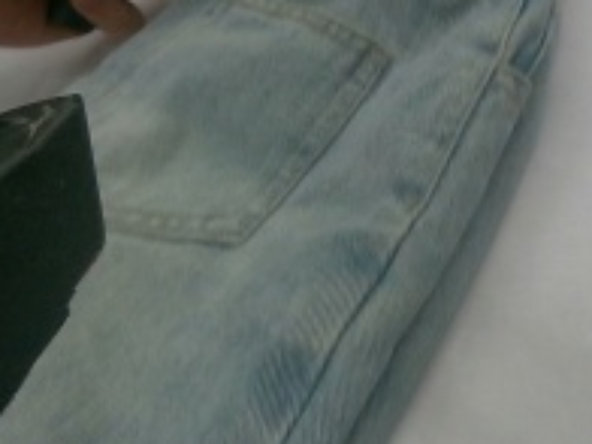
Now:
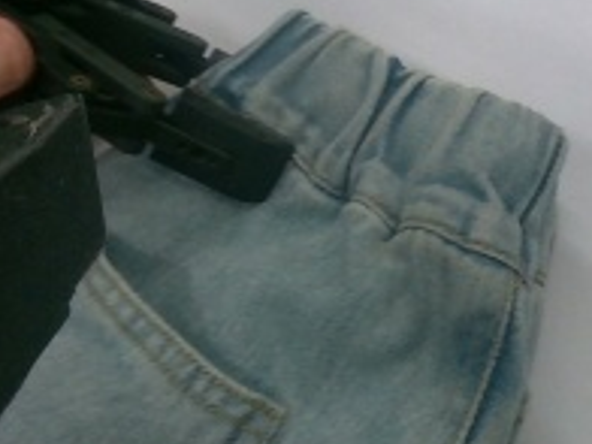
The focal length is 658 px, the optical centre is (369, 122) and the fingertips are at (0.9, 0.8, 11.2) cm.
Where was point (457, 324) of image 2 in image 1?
out of view
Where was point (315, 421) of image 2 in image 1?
[412, 55]
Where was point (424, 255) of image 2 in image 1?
out of view
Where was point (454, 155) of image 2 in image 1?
out of view
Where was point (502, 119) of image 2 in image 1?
out of view
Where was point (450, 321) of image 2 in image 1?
out of view
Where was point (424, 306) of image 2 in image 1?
out of view
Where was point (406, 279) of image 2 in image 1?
out of view
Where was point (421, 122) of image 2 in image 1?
out of view
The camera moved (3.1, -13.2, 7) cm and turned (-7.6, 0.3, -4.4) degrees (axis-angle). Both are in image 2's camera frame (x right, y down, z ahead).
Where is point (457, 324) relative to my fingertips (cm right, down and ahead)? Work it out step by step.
Same point in image 1: out of view, so can't triangulate
Estimated depth ≈ 16.0 cm
Right of the camera = (x - centre x) × depth / focal length = (457 - 369) × 16.0 / 658 = 2.1 cm
Down from the camera = (y - centre y) × depth / focal length = (324 - 122) × 16.0 / 658 = 4.9 cm
Offset = (right, down, depth) - fingertips = (2.1, 4.9, 16.0) - (0.9, 0.8, 11.2) = (1.2, 4.1, 4.8) cm
Between the fingers? no
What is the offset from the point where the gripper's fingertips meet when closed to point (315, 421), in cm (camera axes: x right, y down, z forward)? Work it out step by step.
Same point in image 1: (412, 55)
Lens distortion: small
Corrected for the turn = (412, 55) rotated by (7.6, -0.3, 4.4) degrees = (418, -31)
Parallax in y = -31 - 421 = -452 px
Pixels from centre = -31 - 122 = -153 px
Depth = (focal length × move down - pixels from centre × move ahead) / parallax = (658 × (-13.2) - (-153) × 7) / (-452) = (-8685.6 - (-1071)) / (-452) = -7614.6 / (-452) = 16.8 cm
Right of the camera = (x - centre x) × depth / focal length = (315 - 369) × 16.8 / 658 = -1.4 cm
Down from the camera = (y - centre y) × depth / focal length = (421 - 122) × 16.8 / 658 = 7.6 cm
Offset = (right, down, depth) - fingertips = (-1.4, 7.6, 16.8) - (0.9, 0.8, 11.2) = (-2.3, 6.8, 5.6) cm
Between the fingers? no
